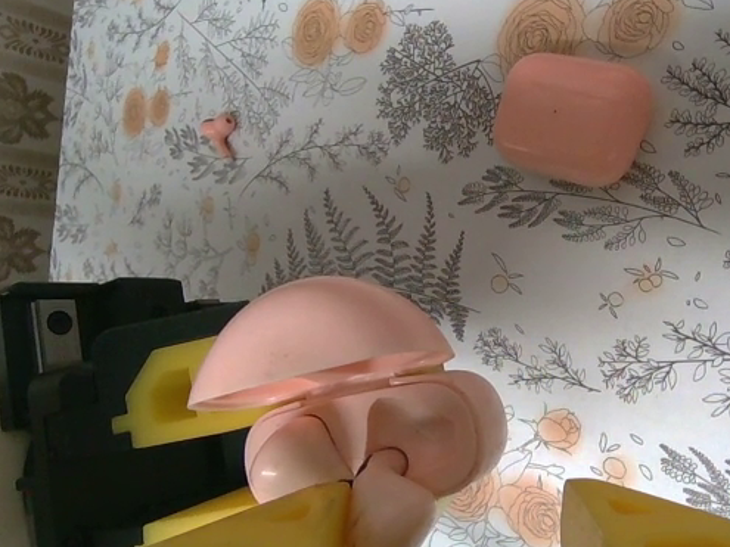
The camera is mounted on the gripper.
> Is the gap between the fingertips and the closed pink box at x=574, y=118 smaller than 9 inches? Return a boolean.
true
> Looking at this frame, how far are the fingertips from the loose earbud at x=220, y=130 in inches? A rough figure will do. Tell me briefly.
Roughly 13 inches.
